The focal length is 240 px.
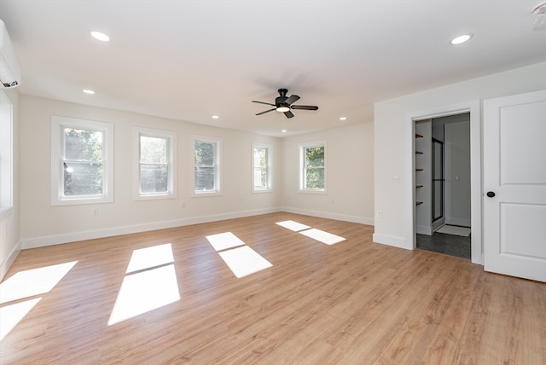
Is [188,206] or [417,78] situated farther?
[188,206]

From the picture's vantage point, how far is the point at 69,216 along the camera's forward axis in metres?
4.45

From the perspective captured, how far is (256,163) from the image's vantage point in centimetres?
773

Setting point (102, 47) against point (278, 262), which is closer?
point (102, 47)

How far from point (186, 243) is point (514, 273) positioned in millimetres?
4663

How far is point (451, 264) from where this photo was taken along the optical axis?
331 cm

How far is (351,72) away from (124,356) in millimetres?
3572

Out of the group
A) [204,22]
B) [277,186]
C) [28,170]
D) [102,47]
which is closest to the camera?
[204,22]

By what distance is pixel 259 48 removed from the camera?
2.52m

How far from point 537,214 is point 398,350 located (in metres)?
2.51

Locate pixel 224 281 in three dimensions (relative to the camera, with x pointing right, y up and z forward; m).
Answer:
(-0.56, -1.15, 2.82)

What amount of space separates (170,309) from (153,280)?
0.77 m

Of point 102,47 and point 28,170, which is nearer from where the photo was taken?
point 102,47

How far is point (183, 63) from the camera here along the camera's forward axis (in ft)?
9.43

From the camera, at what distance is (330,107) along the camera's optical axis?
468 centimetres

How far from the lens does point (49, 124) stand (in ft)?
14.0

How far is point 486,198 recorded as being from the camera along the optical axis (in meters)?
3.10

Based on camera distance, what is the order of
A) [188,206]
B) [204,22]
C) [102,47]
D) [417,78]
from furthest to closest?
[188,206], [417,78], [102,47], [204,22]

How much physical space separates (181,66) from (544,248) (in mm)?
4693

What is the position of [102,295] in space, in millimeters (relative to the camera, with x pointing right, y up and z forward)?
(-1740, -1156, 2490)

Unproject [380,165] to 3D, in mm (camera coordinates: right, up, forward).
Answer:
(1923, 312, 4340)

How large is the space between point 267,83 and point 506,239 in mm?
3616

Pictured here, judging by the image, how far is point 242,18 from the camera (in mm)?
2055
